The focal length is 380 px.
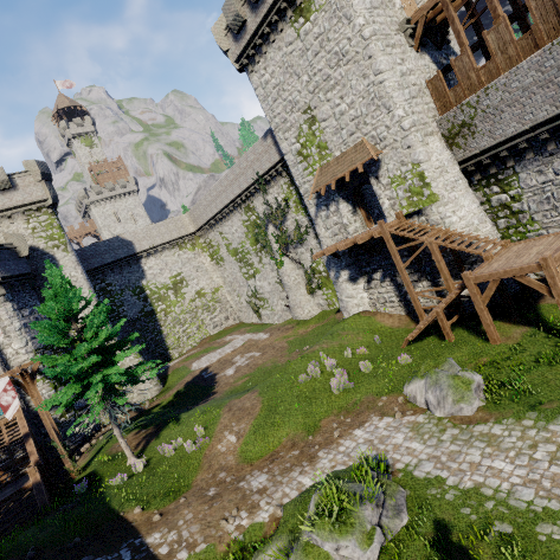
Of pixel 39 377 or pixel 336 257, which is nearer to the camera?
pixel 336 257

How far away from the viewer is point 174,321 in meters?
45.6

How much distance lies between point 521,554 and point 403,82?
771 inches

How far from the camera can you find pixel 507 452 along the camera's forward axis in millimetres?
10400

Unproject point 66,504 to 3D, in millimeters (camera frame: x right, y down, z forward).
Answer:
(-9332, 9828, 17000)

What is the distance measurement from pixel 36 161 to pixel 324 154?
2587cm

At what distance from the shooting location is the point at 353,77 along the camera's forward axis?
66.2 ft

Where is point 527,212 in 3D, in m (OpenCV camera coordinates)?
(12.19, -3.35, 18.40)

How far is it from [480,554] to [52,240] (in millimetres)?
36312

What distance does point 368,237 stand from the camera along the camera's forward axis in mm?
21824

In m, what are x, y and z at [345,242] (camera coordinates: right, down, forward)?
(3.98, -2.35, 22.99)

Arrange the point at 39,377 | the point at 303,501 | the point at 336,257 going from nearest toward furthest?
the point at 303,501
the point at 336,257
the point at 39,377

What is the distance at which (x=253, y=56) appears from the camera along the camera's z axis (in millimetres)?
24924

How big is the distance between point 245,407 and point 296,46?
20859 millimetres

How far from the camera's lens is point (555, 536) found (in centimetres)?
776

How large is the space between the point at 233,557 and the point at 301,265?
26090 mm

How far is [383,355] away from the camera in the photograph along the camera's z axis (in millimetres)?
20436

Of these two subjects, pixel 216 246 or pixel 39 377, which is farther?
pixel 216 246

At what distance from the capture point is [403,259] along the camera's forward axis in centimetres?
2229

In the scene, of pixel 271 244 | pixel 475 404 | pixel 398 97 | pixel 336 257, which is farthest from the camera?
pixel 271 244

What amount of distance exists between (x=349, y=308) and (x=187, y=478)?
15073 millimetres

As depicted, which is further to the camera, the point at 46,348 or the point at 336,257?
the point at 46,348

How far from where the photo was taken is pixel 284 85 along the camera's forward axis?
950 inches
